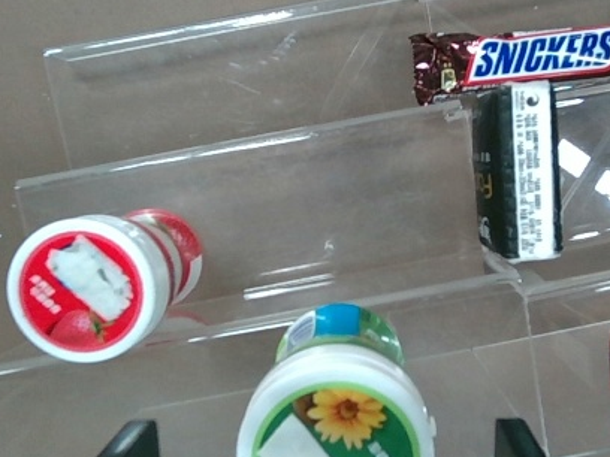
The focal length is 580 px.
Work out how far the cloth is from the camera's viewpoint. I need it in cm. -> I don't see any cloth in this image.
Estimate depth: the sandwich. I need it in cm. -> I can't answer that: there isn't a sandwich in the photo.
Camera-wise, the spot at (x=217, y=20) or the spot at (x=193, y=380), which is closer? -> the spot at (x=193, y=380)
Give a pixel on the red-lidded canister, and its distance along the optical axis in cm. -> (x=90, y=288), 22.0 cm
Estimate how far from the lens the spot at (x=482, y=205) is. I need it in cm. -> 26.7 cm
